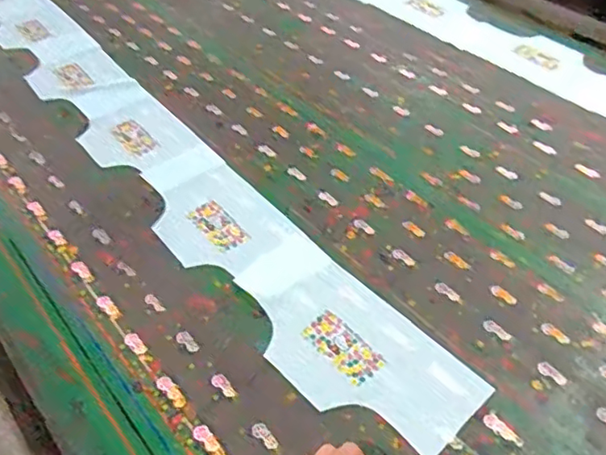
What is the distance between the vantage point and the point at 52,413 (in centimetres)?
65.5

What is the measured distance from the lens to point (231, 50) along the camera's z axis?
121.6cm

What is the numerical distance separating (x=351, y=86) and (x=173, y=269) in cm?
51.9

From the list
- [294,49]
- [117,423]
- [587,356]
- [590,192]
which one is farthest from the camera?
[294,49]

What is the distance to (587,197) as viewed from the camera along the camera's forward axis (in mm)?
886

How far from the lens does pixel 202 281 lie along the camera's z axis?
2.546 ft

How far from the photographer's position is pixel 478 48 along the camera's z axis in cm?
117.6

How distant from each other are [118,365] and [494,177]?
62.2 centimetres

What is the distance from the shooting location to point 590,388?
0.673 meters

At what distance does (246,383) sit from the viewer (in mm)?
673

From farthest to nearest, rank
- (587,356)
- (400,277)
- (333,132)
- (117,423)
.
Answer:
1. (333,132)
2. (400,277)
3. (587,356)
4. (117,423)

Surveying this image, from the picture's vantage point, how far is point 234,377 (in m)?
0.678

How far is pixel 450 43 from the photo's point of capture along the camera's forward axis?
3.907ft

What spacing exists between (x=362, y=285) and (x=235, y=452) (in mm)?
273

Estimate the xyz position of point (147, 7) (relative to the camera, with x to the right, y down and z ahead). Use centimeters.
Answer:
(-37.5, -53.0, 136.8)

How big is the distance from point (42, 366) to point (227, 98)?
57.4cm

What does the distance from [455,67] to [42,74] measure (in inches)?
32.67

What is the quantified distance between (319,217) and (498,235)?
25.9 centimetres

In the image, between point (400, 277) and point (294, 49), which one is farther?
point (294, 49)

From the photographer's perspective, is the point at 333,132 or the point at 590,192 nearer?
the point at 590,192

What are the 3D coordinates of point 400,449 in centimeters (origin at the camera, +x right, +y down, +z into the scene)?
(10.3, 23.5, 61.8)

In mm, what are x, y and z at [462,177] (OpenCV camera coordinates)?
(251, -80, 919)

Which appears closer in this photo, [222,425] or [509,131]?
[222,425]
